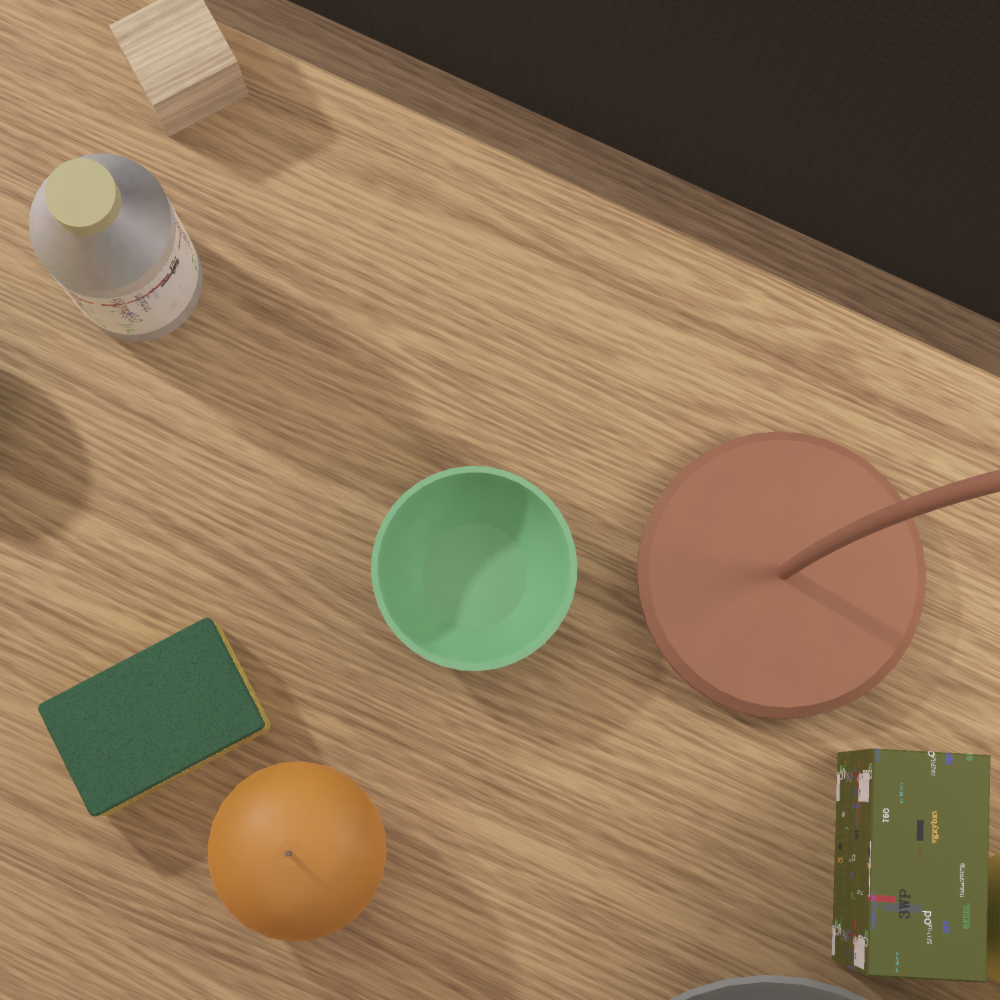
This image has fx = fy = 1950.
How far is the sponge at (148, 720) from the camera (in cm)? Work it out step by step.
True span: about 9.2 cm
Opposite edges: (65, 764), (243, 671)
Apparent span = sqrt((243 - 65)^2 + (764 - 671)^2) = 201 px
Distance = focal length * true span / apparent span = 1950 * 9.2 / 201 = 89.3 cm
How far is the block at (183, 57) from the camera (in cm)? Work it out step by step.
True span: about 4.6 cm
Opposite edges: (138, 81), (223, 37)
Apparent span = sqrt((223 - 138)^2 + (81 - 37)^2) = 96 px
Distance = focal length * true span / apparent span = 1950 * 4.6 / 96 = 93.4 cm
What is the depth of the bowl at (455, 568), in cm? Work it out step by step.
True span: about 9.5 cm
Opposite edges: (371, 568), (576, 568)
Apparent span = 576 - 371 = 205 px
Distance = focal length * true span / apparent span = 1950 * 9.5 / 205 = 90.4 cm
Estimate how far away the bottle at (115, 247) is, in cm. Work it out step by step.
True span: about 6.1 cm
Opposite edges: (64, 289), (171, 204)
Apparent span = sqrt((171 - 64)^2 + (289 - 204)^2) = 137 px
Distance = focal length * true span / apparent span = 1950 * 6.1 / 137 = 86.8 cm
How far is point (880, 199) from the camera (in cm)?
170.0
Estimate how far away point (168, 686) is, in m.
0.903
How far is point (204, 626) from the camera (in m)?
0.908
